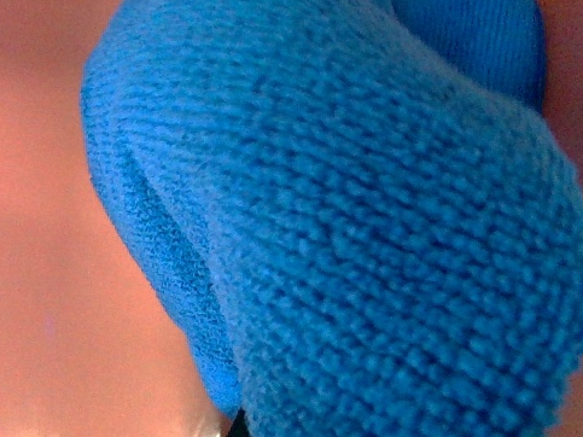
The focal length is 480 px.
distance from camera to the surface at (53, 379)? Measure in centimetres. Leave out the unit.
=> 20.2
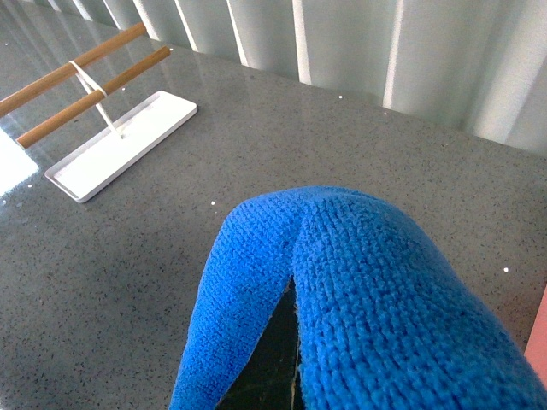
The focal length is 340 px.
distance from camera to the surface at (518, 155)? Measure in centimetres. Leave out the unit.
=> 43.5
